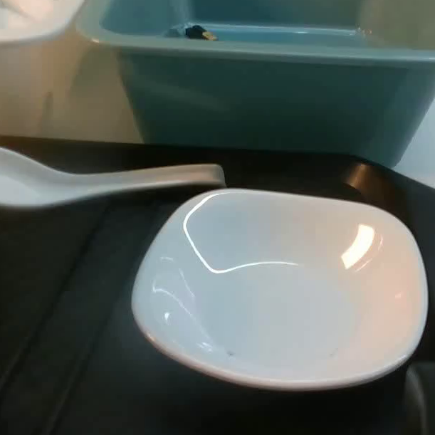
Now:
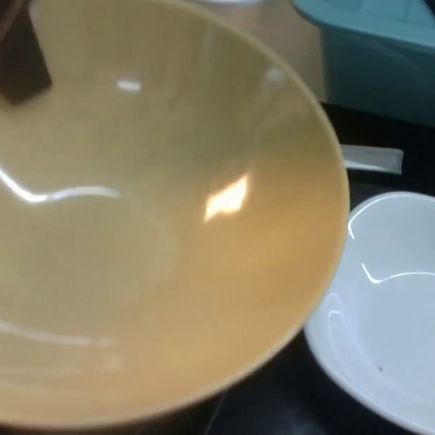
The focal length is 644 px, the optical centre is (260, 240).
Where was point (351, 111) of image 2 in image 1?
[172, 147]
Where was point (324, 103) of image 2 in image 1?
[141, 144]
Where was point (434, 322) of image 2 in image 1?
[280, 301]
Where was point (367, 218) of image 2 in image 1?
[193, 215]
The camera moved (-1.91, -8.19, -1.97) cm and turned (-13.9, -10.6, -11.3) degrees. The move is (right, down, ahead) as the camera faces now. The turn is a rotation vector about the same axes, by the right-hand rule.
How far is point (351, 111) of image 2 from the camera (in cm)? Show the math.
In image 1: (172, 147)
Lens distortion: small
Corrected for the turn = (172, 147) rotated by (13.9, 10.6, 11.3) degrees = (327, -25)
Parallax in y = -25 − 111 = -136 px
Pixels from centre = -25 − 240 = -265 px
Depth = (focal length × move down − pixels from centre × move ahead) / parallax = (644 × (-8.19) − (-265) × (-1.97)) / (-136) = (-5274.36 − 522.05) / (-136) = -5796.41 / (-136) = 42.6 cm
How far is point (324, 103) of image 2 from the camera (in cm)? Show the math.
In image 1: (141, 144)
Lens distortion: small
Corrected for the turn = (141, 144) rotated by (13.9, 10.6, 11.3) degrees = (295, -33)
Parallax in y = -33 − 103 = -136 px
Pixels from centre = -33 − 240 = -273 px
Depth = (focal length × move down − pixels from centre × move ahead) / parallax = (644 × (-8.19) − (-273) × (-1.97)) / (-136) = (-5274.36 − 537.81) / (-136) = -5812.17 / (-136) = 42.7 cm
